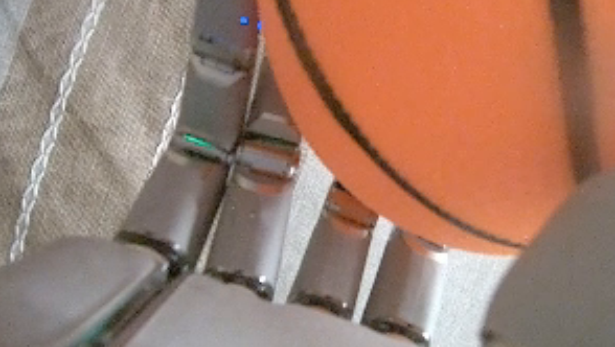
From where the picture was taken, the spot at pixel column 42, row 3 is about 51 cm away.
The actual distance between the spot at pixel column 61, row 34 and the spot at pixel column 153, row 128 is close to 12 cm.
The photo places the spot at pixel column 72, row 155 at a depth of 52 cm.
